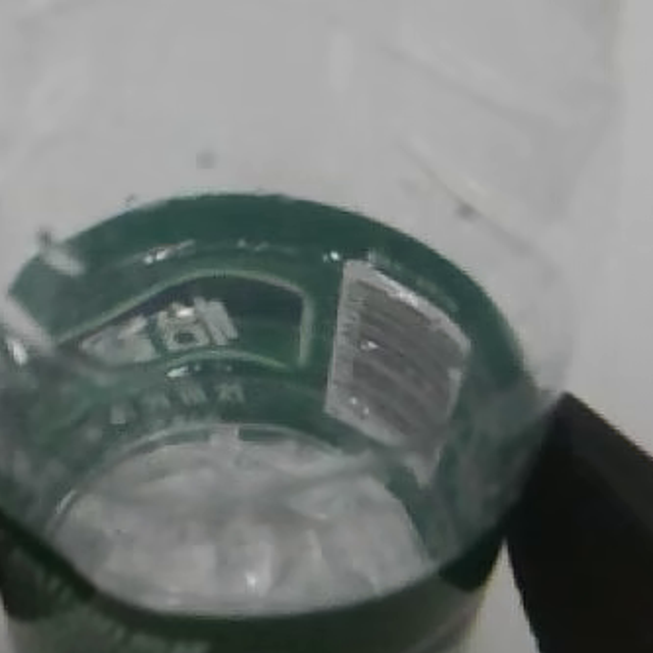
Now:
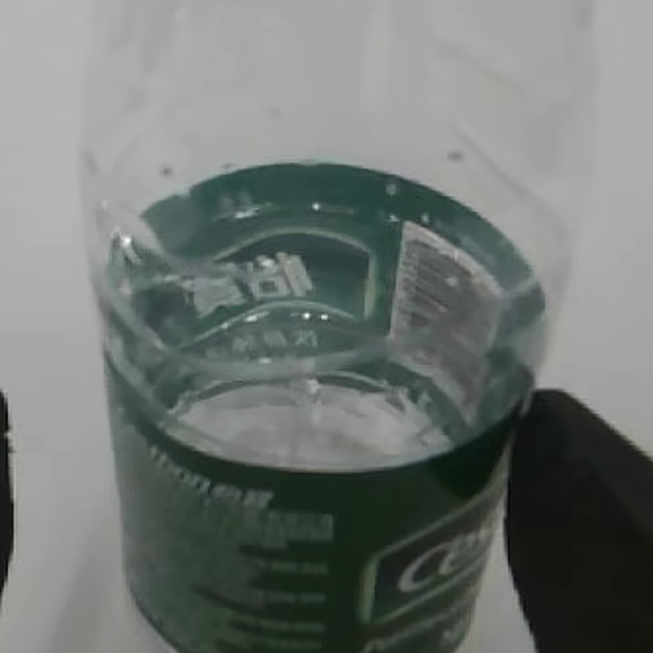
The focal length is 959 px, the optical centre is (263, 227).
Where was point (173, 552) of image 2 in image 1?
out of view
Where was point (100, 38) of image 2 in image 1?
out of view
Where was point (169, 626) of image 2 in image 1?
out of view
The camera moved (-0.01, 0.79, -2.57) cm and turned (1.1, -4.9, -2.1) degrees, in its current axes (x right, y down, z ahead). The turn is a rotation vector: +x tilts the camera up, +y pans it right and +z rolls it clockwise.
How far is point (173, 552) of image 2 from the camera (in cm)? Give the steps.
In image 1: out of view, so can't triangulate
Estimated depth ≈ 13.0 cm
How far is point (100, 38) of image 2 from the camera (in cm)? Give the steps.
In image 1: out of view, so can't triangulate
Estimated depth ≈ 33.9 cm
